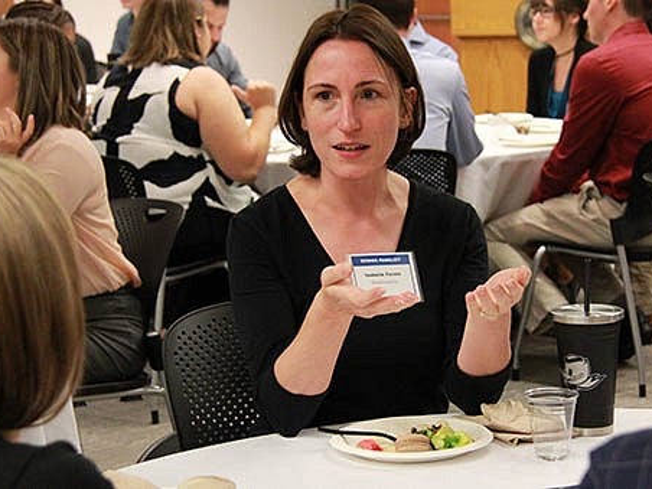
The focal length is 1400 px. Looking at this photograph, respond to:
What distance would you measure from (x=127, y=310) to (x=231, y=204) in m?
1.43

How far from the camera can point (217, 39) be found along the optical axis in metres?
7.66

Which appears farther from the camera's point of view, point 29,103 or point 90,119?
point 90,119

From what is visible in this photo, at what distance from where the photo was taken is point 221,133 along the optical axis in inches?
199

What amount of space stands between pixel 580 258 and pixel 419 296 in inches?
138

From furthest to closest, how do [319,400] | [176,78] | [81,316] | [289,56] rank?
1. [289,56]
2. [176,78]
3. [319,400]
4. [81,316]

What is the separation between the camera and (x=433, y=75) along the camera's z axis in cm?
552

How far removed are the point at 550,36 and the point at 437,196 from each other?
4.40 m

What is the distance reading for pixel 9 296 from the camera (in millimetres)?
1347

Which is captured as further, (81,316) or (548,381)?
(548,381)

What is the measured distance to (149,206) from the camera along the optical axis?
4.07 m

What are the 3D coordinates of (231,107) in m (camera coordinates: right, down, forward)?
(-0.34, -0.49, 5.04)

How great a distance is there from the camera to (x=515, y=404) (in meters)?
2.24

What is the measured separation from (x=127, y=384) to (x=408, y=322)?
1.44 m

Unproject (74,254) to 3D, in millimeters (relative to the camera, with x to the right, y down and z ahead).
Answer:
(-256, 10, 1432)

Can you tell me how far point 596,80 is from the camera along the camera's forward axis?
5.24 m

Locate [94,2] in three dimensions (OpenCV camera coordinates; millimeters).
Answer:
(-1792, -1876, 10885)

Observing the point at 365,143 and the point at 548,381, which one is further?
the point at 548,381

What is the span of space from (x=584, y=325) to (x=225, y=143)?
3.02 metres

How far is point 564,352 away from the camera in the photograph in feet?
7.30

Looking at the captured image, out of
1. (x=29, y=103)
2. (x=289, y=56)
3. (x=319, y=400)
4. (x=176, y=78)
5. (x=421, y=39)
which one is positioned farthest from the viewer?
(x=289, y=56)

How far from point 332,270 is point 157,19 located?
3200 millimetres

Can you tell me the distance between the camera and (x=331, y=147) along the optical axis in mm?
2688
